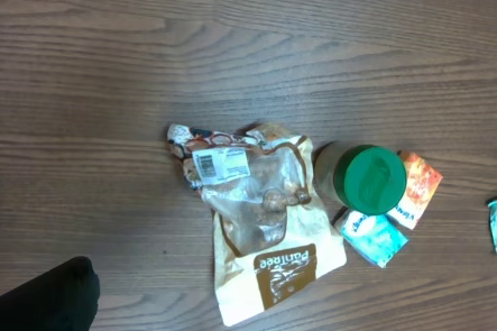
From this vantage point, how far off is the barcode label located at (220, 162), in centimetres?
34.6cm

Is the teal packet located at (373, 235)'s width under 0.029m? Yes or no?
no

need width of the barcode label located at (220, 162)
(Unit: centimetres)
4.8cm

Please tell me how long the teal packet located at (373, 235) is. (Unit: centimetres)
7.6cm

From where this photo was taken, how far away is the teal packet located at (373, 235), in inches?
16.0in

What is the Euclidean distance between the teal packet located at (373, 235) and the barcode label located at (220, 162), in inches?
7.5in

